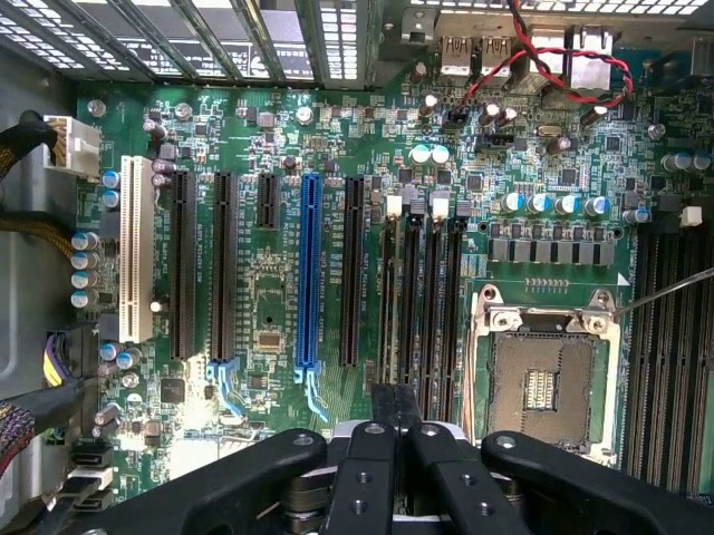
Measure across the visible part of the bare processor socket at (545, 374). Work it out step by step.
True size: about 7.5 cm
Opposite edges: (465, 371), (614, 377)
Size in the image = sqrt((614 - 465)^2 + (377 - 371)^2) = 149 px
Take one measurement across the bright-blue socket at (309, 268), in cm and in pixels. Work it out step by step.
True size: about 9.1 cm
Opposite edges: (306, 369), (312, 173)
Size in the image = sqrt((312 - 306)^2 + (369 - 173)^2) = 196 px
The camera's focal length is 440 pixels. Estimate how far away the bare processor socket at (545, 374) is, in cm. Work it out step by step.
Depth = focal length * true size / size in the image = 440 * 7.5 / 149 = 22.1 cm
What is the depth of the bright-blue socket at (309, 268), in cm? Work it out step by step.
Depth = focal length * true size / size in the image = 440 * 9.1 / 196 = 20.4 cm
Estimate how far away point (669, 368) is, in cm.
21.5
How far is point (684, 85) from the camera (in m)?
0.20
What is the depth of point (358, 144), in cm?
20.9
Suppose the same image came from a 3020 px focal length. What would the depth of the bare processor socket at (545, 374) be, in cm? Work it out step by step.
Depth = focal length * true size / size in the image = 3020 * 7.5 / 149 = 152.0 cm
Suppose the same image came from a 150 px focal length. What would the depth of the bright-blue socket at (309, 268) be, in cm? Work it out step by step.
Depth = focal length * true size / size in the image = 150 * 9.1 / 196 = 7.0 cm
